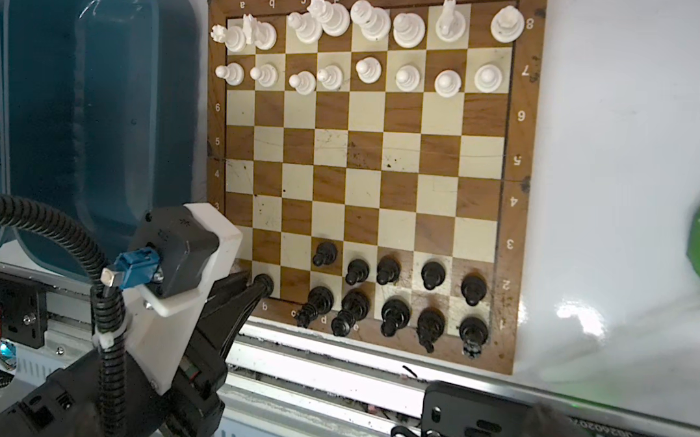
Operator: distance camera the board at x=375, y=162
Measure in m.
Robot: 0.305
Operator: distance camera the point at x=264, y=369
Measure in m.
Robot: 0.386
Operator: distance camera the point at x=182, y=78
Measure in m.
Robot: 0.322
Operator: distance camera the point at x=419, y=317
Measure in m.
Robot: 0.309
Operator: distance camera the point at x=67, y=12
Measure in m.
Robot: 0.362
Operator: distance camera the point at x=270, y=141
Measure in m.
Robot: 0.327
